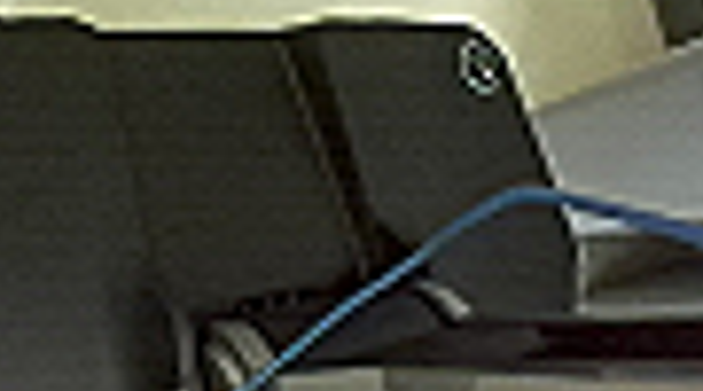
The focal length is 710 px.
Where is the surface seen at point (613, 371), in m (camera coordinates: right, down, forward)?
(0.091, 0.061, 0.266)

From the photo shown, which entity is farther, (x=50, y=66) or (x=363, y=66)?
(x=363, y=66)

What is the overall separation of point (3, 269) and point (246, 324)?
155 mm

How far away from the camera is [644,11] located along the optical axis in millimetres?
1426

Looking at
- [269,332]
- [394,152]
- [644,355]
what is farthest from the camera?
[394,152]

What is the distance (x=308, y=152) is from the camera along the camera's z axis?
61.3 cm

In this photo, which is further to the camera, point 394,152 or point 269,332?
point 394,152

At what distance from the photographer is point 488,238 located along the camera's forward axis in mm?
650

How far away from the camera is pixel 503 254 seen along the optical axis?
65.8cm

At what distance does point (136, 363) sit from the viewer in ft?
1.467

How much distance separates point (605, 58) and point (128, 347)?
1.118 m

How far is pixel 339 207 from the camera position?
60.1 cm

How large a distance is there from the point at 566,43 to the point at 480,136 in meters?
0.672

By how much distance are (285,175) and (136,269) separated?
0.166 meters

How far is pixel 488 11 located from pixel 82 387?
93.6 cm

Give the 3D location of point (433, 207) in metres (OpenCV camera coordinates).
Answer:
(0.069, 0.009, 0.625)

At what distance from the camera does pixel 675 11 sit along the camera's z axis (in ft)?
4.606

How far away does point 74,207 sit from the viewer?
1.495 ft

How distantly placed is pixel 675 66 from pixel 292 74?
48.8cm

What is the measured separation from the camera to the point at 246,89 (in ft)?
1.977

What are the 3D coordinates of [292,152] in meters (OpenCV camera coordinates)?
(-0.051, -0.037, 0.604)

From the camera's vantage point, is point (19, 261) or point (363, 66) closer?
point (19, 261)

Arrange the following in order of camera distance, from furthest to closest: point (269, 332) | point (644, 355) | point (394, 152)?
point (394, 152) > point (269, 332) > point (644, 355)
